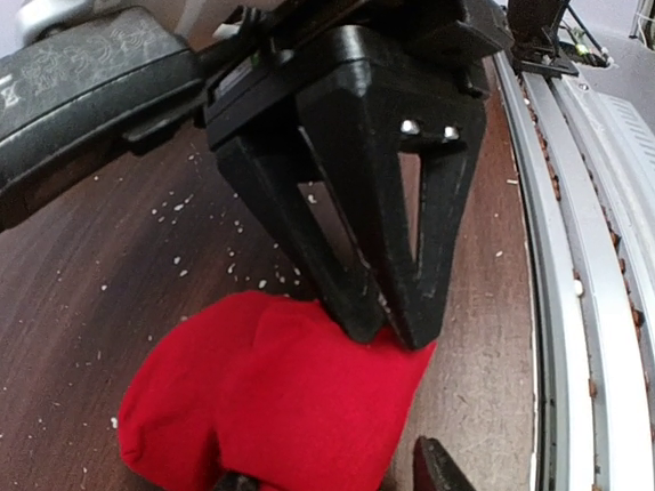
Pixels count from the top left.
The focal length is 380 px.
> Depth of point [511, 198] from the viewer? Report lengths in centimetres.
18.8 cm.
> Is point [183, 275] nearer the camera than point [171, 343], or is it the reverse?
Point [171, 343].
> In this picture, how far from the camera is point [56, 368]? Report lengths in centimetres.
14.0 cm.
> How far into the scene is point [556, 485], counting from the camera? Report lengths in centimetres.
9.7 cm.
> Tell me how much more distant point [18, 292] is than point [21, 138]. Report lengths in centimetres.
12.9 cm.
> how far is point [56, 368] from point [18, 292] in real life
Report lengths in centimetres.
7.0 cm.
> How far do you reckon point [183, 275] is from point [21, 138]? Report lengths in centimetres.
13.3 cm.
